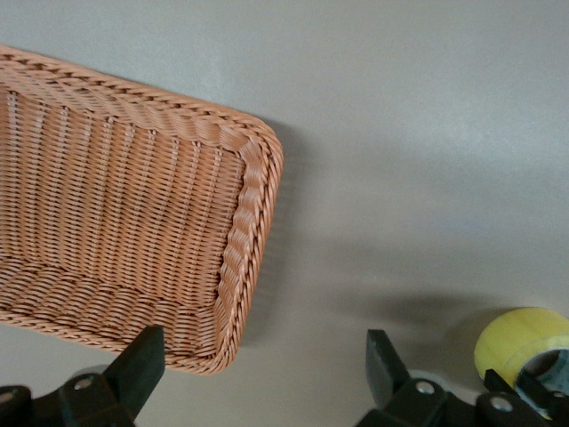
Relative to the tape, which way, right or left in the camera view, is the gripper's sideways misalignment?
left
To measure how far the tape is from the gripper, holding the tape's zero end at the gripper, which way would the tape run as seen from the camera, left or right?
right
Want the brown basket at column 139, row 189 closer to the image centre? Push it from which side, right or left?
left
